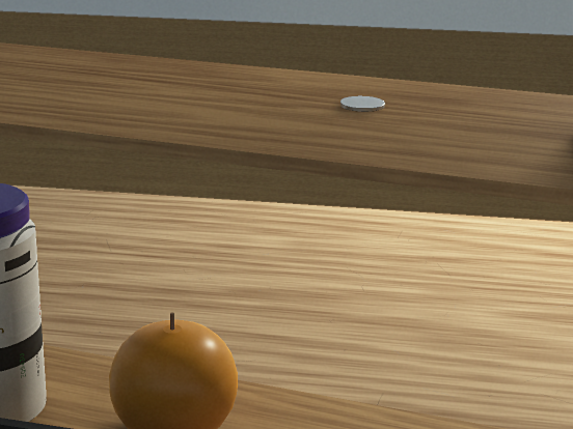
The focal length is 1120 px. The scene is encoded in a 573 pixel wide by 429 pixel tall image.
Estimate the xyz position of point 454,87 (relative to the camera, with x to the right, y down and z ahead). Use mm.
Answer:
(93, -71, 624)

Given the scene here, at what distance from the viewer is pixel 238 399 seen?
0.722 m

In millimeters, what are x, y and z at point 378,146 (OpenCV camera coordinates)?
(43, -32, 523)

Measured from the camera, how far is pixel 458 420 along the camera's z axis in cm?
70.4

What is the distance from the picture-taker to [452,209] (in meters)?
2.857

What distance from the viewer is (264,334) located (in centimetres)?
82.1

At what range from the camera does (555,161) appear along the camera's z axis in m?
0.508

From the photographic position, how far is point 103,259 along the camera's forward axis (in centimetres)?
94.0

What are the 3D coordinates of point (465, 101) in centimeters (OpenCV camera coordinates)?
(9.6, -6.1, 59.9)

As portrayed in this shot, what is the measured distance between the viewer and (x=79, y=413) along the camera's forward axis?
703 mm

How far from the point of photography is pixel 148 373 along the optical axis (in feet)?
2.088

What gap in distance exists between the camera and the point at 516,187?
48.0cm
